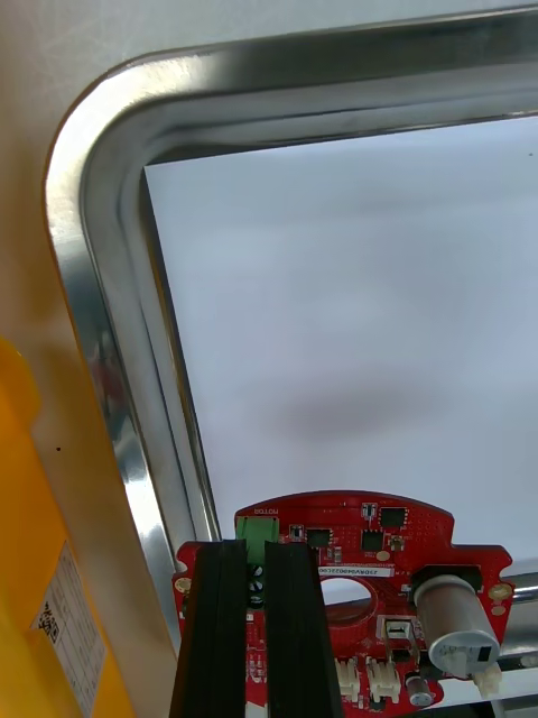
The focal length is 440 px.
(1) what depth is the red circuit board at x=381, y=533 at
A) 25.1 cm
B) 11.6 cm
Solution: B) 11.6 cm
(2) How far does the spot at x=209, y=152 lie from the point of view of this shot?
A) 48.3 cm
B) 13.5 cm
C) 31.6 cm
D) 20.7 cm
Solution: B) 13.5 cm
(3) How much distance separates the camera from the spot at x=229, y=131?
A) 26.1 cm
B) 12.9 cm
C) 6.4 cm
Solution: B) 12.9 cm
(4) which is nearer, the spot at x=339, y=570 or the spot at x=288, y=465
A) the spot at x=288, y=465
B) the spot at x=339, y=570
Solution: B) the spot at x=339, y=570
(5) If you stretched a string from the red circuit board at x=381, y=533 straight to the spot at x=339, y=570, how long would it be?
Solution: 1.6 cm.
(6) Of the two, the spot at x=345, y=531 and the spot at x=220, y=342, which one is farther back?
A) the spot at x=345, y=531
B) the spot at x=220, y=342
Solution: B) the spot at x=220, y=342
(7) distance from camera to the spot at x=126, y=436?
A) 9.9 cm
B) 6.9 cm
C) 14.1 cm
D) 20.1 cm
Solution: C) 14.1 cm
